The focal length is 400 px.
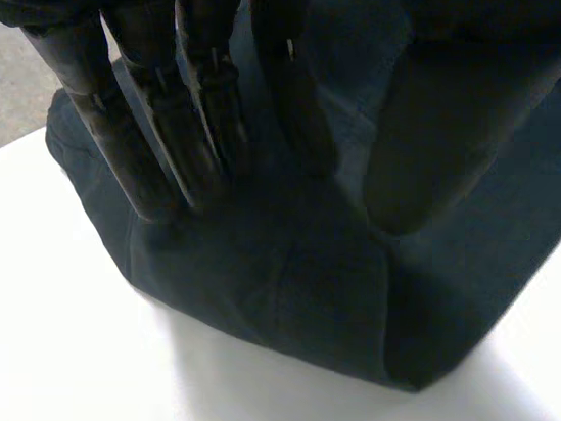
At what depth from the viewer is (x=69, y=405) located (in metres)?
0.232

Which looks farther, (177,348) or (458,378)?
(177,348)

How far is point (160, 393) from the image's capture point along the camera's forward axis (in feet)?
0.749

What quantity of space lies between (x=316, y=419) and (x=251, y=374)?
0.044 m

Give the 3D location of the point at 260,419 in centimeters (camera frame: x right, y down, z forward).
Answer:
(-1.1, 11.3, 21.1)

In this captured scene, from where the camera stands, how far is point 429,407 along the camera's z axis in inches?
7.99

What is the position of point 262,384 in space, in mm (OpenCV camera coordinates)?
(-11, 99, 224)

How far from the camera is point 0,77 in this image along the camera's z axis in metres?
0.539

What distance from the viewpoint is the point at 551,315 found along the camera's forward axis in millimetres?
226

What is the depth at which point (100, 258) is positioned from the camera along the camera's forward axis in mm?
314

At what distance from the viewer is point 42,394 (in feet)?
0.785

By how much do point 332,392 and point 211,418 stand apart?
0.068 meters

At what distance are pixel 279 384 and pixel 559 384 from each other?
144mm

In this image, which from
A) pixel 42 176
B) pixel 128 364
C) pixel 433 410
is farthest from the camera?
pixel 42 176

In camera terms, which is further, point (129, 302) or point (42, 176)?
point (42, 176)

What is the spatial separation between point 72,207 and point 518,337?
36.6cm

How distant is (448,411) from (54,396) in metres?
0.228

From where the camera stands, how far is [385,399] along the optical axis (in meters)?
0.209

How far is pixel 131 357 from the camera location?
248mm

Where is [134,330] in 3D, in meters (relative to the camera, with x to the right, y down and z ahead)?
(-0.098, 0.080, 0.262)

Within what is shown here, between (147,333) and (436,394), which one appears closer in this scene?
(436,394)

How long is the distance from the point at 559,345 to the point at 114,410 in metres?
0.250

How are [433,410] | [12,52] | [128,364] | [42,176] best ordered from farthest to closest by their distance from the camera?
[12,52]
[42,176]
[128,364]
[433,410]
